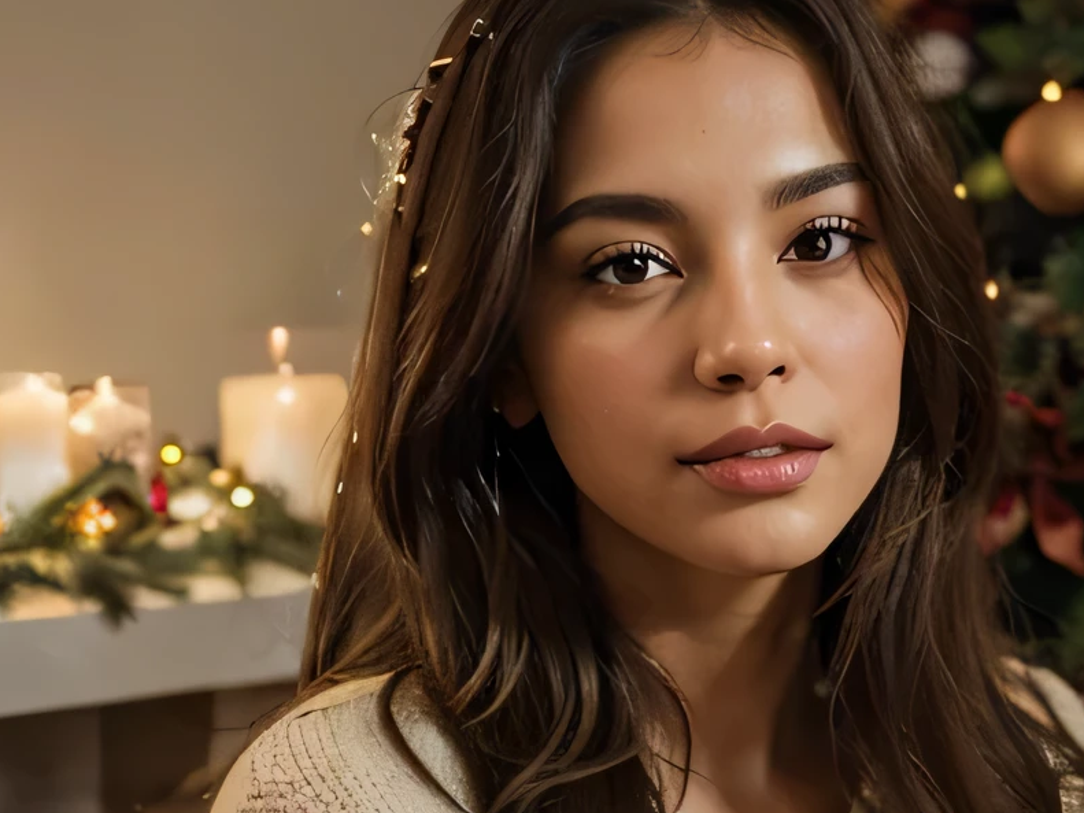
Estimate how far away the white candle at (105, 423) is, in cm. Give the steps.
Edges: (142, 385), (142, 484)
True size ≈ 12.6 cm
Size in pixels = 484 - 385 = 99 px
Focal length ≈ 1900 px
Distance = focal length · true size / size in pixels = 1900 · 12.6 / 99 = 241.8 cm
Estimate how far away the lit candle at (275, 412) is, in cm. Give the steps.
Edges: (287, 329), (288, 507)
True size ≈ 23.4 cm
Size in pixels = √((288 - 287)² + (507 - 329)²) = 178 px
Distance = focal length · true size / size in pixels = 1900 · 23.4 / 178 = 249.8 cm
